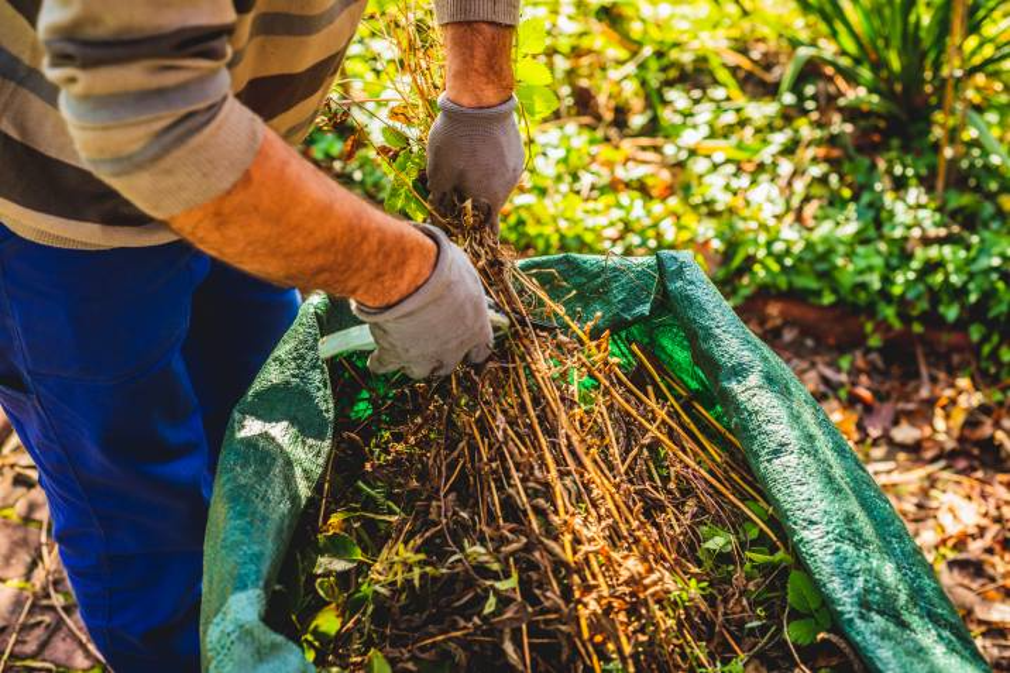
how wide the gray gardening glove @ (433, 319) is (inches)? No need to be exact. 4 in.
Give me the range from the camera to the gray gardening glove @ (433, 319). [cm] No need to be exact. 91 cm.
